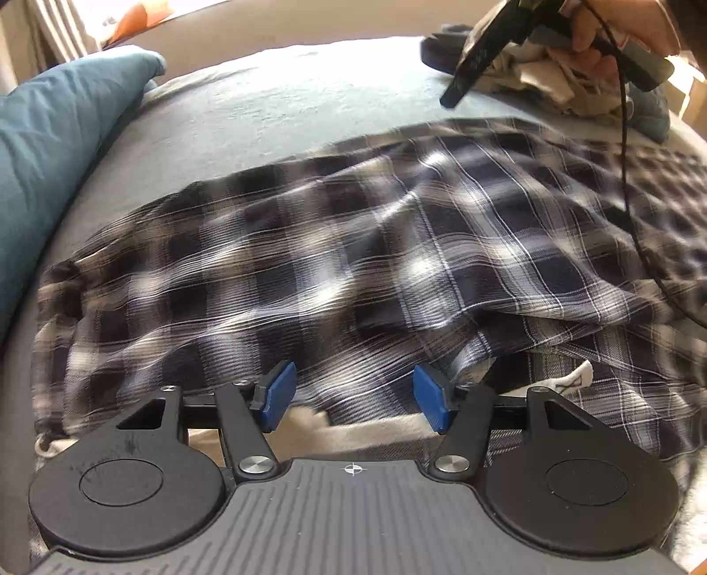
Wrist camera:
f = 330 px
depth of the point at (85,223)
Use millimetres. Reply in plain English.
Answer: 241 mm from the camera.
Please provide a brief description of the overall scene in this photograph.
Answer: A dark plaid cloth item with pale lines is spread over a light grey-blue padded surface, with a blue cushion to the left. A black gripper with blue fingertips occupies the foreground. At the upper right, a hand holds a black device with a cable near a pile of other fabric.
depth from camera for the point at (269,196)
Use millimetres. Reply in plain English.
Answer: The depth is 219 mm.
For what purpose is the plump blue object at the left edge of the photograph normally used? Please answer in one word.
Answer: Cushioning
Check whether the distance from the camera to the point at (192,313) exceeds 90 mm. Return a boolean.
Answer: true
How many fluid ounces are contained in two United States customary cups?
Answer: Sixteen fluid ounces
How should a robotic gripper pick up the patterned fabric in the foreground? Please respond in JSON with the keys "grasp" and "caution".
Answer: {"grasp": "Pinch a raised fold or an edge of the fabric between the fingertips and lift slowly.", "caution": "Avoid snagging the nearby cable or pulling the fabric taut."}
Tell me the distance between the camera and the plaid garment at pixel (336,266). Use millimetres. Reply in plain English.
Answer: The camera is 186 mm from the plaid garment at pixel (336,266).
